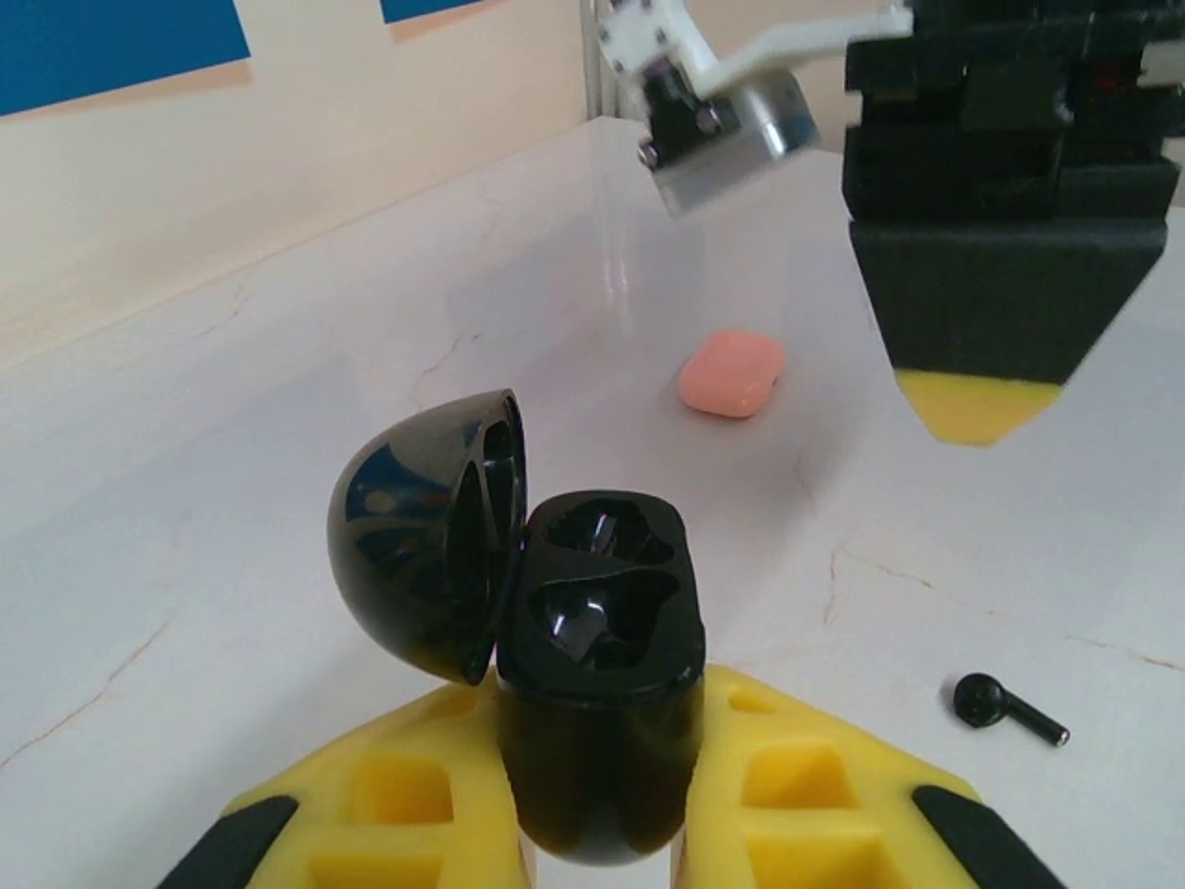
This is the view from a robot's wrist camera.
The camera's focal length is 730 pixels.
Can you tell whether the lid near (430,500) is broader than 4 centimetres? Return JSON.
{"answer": false}
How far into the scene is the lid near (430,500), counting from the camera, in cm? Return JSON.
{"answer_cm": 6.6}
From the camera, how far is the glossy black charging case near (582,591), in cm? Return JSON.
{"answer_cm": 8.0}
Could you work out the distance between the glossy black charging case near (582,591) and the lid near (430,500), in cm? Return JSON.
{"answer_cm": 2.2}
